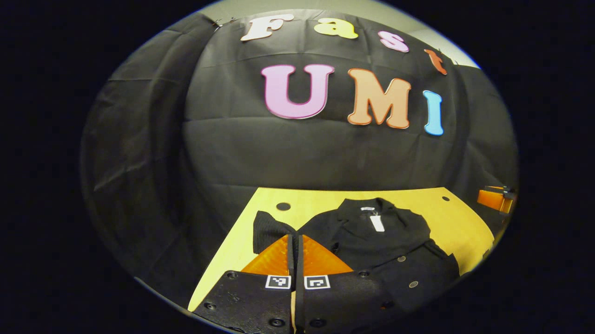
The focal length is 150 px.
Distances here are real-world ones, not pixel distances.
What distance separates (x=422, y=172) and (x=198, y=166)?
1216mm

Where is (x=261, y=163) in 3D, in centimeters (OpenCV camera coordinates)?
(-16.3, -2.4, 64.5)

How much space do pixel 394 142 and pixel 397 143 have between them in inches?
0.78

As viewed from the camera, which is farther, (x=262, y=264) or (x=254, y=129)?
(x=254, y=129)

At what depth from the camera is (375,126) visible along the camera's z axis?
541 millimetres

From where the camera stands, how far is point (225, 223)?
79.0 centimetres

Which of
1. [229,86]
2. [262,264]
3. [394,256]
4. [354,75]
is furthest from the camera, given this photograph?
[229,86]

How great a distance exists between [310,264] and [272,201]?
468 mm

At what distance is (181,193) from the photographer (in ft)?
1.884

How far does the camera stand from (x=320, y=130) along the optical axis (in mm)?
576

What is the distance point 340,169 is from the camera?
0.632 metres

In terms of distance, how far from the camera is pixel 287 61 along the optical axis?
487mm

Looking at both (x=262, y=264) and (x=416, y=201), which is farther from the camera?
(x=416, y=201)

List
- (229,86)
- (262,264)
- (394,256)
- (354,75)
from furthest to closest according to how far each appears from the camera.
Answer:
1. (229,86)
2. (354,75)
3. (394,256)
4. (262,264)

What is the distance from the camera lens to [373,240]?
296mm

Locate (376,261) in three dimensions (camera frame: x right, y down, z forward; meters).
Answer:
(0.175, 0.234, 0.227)

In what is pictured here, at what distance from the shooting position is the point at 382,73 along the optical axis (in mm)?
443

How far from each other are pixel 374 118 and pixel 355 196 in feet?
1.257

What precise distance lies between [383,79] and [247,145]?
0.710 metres

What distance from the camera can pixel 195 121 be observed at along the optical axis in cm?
58.3

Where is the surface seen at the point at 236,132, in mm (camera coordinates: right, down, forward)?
(-270, -181, 599)

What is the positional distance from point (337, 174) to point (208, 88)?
803 millimetres

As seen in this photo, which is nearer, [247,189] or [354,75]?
[354,75]
